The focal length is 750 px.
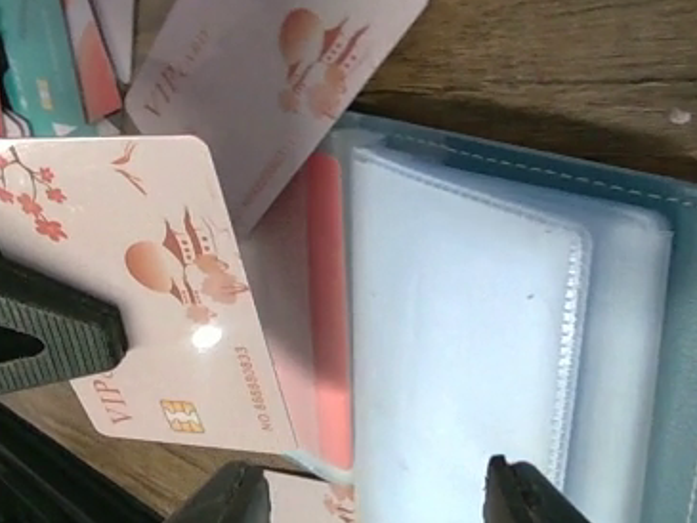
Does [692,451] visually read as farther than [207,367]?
No

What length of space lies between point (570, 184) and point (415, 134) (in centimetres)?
3.4

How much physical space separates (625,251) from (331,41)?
72 millimetres

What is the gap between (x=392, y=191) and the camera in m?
0.138

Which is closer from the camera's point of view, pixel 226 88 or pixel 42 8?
pixel 226 88

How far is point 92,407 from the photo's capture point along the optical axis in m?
0.182

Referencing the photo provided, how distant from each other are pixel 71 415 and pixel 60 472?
76 millimetres

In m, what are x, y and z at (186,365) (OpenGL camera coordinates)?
(-0.035, -0.022, -0.163)

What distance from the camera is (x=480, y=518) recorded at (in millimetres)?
148

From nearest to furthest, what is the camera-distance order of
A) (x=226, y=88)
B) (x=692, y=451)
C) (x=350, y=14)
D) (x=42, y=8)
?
1. (x=692, y=451)
2. (x=350, y=14)
3. (x=226, y=88)
4. (x=42, y=8)

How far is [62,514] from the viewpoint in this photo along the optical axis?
1.416 ft

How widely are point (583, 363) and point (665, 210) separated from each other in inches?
1.11

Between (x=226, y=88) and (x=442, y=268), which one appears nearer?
(x=442, y=268)

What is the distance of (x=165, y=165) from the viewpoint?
5.08 inches

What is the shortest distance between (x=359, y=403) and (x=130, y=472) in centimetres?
20.0

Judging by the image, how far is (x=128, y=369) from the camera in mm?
169

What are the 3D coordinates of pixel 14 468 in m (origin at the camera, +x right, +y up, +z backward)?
(-0.209, -0.130, -0.474)

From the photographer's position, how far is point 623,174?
4.68 inches

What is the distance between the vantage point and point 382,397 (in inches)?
6.27

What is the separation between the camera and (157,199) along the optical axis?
135 mm

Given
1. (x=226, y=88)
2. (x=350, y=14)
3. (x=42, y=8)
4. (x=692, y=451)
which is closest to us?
(x=692, y=451)

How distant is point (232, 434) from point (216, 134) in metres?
0.071

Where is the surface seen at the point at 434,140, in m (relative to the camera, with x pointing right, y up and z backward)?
(0.017, 0.024, -0.143)
